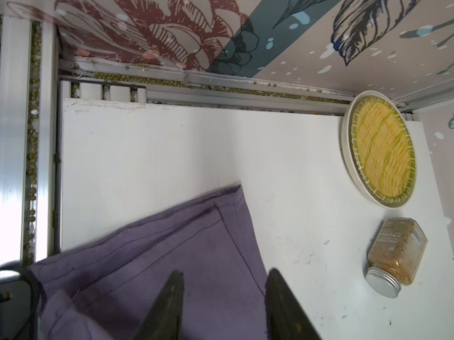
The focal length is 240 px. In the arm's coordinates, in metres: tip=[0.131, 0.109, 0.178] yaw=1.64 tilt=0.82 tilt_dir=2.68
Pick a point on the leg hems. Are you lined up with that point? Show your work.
Leg hems: pixel (180, 249)
Where the gripper would land if lowered straight down: (144, 230)
Error right in the picture ≈ 0.039 m
Error up in the picture ≈ -0.021 m
Picture right, in the arm's axes = (cos(yaw), sin(yaw)) = (cos(1.64), sin(1.64)) = (-0.069, 0.998)
Picture up, in the arm's axes = (-sin(yaw), cos(yaw)) = (-0.998, -0.069)
Move = error right * picture right + error up * picture up = 0.039 * (-0.069, 0.998) + (-0.021) * (-0.998, -0.069) = (0.018, 0.040) m
New position = tip + move = (0.131, 0.109) + (0.018, 0.040) = (0.149, 0.149) m
Distance to move = sqrt(0.018^2 + 0.040^2) = 0.044 m
Lined up (within 0.02 m)? 0.044 >= 0.02, so no
